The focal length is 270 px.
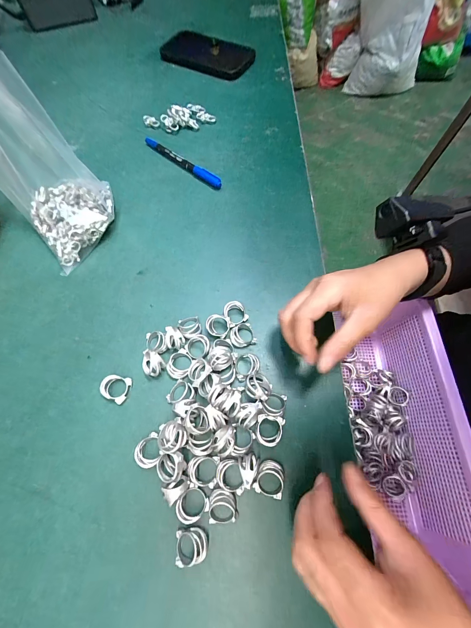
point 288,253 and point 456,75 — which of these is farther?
point 456,75

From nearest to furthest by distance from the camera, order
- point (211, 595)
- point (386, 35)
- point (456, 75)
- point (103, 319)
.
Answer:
point (211, 595) < point (103, 319) < point (386, 35) < point (456, 75)

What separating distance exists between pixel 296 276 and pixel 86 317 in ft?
0.758

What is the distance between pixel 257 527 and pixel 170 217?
331mm

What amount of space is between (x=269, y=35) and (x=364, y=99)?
1.658m

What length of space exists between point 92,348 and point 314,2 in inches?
102.23

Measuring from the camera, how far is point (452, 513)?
0.264 metres

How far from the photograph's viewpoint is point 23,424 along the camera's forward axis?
0.248 metres

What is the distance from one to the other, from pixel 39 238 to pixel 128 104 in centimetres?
27.2

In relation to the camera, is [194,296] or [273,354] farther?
[194,296]

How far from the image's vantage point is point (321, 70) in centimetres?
182.3

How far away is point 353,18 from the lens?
175.3cm

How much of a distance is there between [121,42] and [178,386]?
647mm

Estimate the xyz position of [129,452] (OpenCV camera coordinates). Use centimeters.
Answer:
(-9.3, 12.2, 23.8)

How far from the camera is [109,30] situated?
515 mm

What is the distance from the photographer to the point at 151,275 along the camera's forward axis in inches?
12.01

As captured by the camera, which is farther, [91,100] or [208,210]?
[91,100]

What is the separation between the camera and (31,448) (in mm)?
240

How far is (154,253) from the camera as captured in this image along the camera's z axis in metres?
0.319

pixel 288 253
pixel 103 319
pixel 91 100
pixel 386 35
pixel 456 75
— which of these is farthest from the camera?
pixel 456 75

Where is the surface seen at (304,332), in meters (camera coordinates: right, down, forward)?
(0.052, 0.014, 0.204)

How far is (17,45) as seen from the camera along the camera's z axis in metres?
0.484

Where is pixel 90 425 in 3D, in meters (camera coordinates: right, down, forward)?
(-0.133, 0.102, 0.247)
